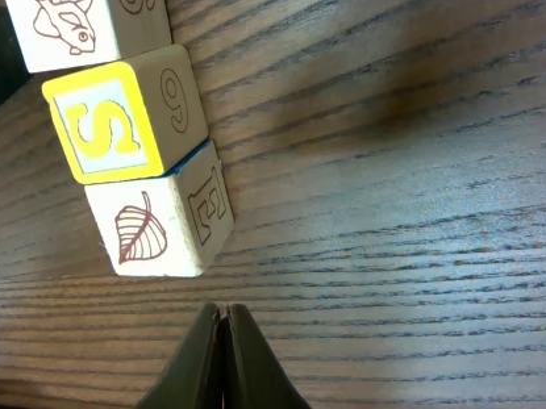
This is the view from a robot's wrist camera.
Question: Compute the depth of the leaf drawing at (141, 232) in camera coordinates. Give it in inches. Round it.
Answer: 5

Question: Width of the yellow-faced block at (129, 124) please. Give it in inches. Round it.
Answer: 1

